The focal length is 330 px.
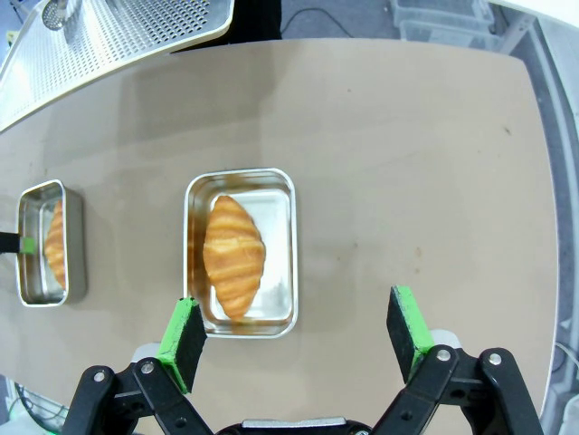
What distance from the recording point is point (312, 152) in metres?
0.410

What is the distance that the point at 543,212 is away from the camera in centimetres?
36.1

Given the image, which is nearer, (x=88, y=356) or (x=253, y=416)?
(x=253, y=416)

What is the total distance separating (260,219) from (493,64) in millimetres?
419

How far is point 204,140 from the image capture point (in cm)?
43.1

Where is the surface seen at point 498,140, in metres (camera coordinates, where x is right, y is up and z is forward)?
(0.287, 0.115, 0.382)

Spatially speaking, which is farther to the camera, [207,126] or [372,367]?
[207,126]

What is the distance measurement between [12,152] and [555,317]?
0.988 m

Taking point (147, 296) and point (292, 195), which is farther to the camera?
point (147, 296)

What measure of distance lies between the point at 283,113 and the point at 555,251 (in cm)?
42.4

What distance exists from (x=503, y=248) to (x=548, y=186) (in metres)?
0.124

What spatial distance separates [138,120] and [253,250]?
0.914ft

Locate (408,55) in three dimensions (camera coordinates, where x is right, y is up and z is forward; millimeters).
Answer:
(170, 241, 412)

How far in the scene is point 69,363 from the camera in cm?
41.4

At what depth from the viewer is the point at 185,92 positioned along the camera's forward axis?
446 mm

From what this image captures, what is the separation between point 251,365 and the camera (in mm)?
384

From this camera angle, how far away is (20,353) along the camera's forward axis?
43.0 centimetres

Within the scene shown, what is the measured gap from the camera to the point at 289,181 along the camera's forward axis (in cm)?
36.9

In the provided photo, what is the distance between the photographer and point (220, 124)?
431 mm

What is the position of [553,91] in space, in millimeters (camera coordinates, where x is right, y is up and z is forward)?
(1380, 696, 1232)

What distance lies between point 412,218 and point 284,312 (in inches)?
7.51
